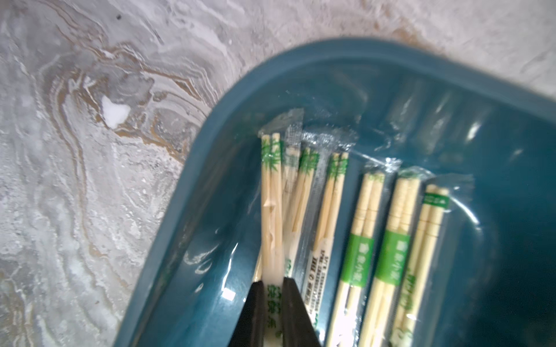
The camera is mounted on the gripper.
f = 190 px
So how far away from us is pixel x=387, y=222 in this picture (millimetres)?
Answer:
About 111 mm.
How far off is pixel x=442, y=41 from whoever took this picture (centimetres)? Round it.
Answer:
About 11 cm.
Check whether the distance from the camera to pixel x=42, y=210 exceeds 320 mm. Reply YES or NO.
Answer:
NO.
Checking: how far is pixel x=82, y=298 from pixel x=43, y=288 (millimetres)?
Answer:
About 31 mm.
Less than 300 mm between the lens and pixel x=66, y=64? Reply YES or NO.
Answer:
YES.
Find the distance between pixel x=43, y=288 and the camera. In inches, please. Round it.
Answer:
About 5 in.
